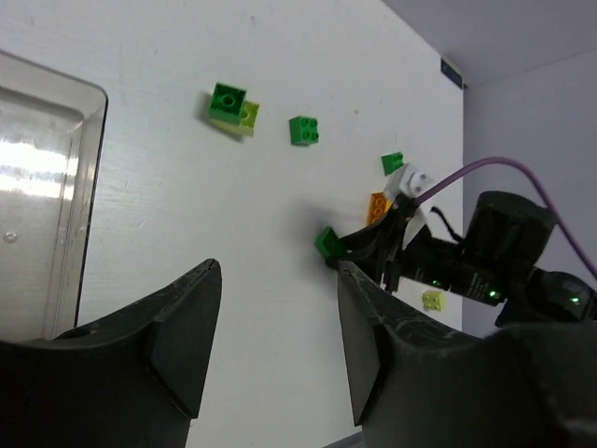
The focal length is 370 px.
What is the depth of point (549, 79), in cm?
76.3
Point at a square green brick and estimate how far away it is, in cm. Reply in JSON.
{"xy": [328, 243], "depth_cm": 49.2}
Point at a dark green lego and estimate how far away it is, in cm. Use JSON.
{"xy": [303, 126], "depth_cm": 45.7}
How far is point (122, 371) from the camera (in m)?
0.06
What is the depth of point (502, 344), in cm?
3.8
